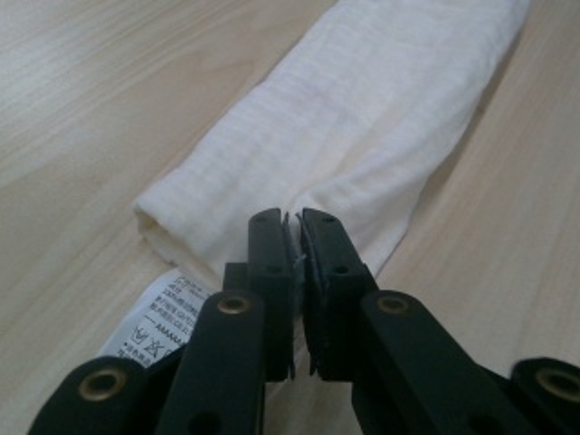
For this photo, is point 555,154 or point 234,144 closer to the camera?
point 234,144
From where the camera sits, does point 48,162 lie nearer than point 316,399?
nope
From this vantage point, how far off is point 390,69? A rough figure will do.
17 centimetres
distance from point 390,69 to point 48,162? A rough figure will do.
14 centimetres
Estimate depth: point 390,120. A rough figure will do.
15 centimetres
What's the depth to point 49,281? A rough figure will do.
11 centimetres
How far do you reckon point 234,144 is from point 555,154? A rough figure will do.
12 centimetres
